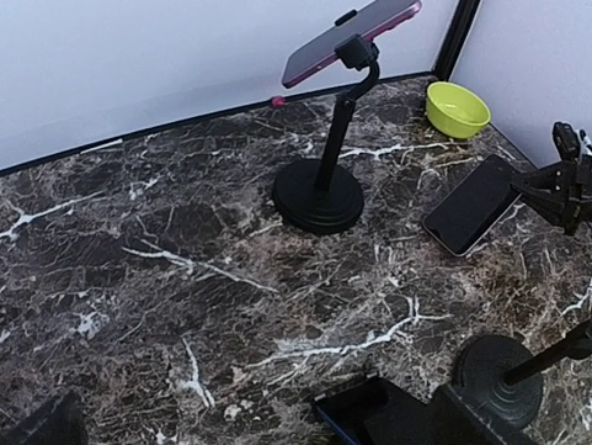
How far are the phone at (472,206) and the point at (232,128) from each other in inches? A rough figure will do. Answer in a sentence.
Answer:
Going straight from the phone at (472,206) to the point at (232,128) covers 13 in.
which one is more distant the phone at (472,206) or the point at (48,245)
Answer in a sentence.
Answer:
Out of the phone at (472,206) and the point at (48,245), the one further from the camera is the phone at (472,206).
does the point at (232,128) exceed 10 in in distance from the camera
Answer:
Yes
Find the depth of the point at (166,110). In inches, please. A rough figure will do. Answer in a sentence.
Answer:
Seen from the camera, the point at (166,110) lies at a depth of 22 in.
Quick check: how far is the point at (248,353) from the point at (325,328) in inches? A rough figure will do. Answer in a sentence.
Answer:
The 3D distance between the point at (248,353) and the point at (325,328) comes to 3 in.
